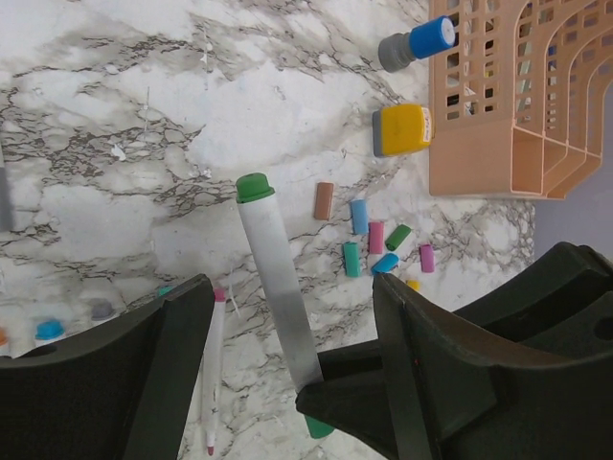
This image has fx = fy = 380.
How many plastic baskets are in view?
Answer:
There is one plastic basket.
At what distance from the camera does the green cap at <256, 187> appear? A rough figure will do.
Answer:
roughly 122 millimeters
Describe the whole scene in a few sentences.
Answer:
A black gripper reaches over a white marbled surface with grey and brown veins, next to a white marker with green ends. Small colourful pieces, more pens and a yellow item with a grey end are scattered around. A peach-coloured plastic basket with slots stands in the upper right corner.
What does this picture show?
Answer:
It shows a dark gripper at a white and green marker on a marbled surface, with small colourful items and a plastic basket nearby.
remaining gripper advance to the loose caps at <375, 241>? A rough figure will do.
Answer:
roughly 141 millimeters
